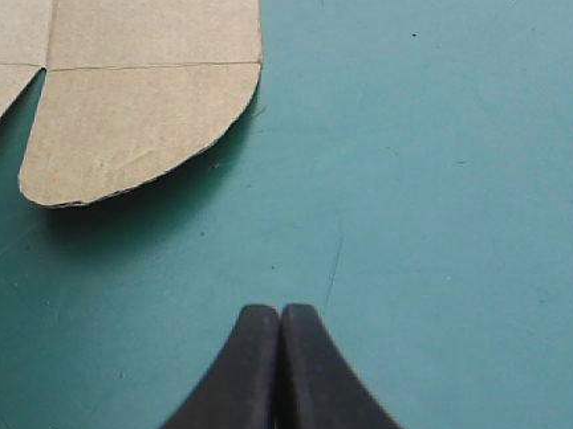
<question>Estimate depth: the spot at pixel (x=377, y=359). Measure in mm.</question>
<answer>238</answer>
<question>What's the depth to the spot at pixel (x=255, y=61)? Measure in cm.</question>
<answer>29.1</answer>
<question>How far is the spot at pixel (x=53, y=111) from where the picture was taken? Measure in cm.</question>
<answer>27.7</answer>
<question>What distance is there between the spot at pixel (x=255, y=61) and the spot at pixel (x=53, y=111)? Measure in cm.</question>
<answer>9.0</answer>
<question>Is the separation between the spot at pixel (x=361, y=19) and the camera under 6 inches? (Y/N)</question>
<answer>N</answer>
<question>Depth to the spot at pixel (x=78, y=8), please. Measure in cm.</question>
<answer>30.3</answer>
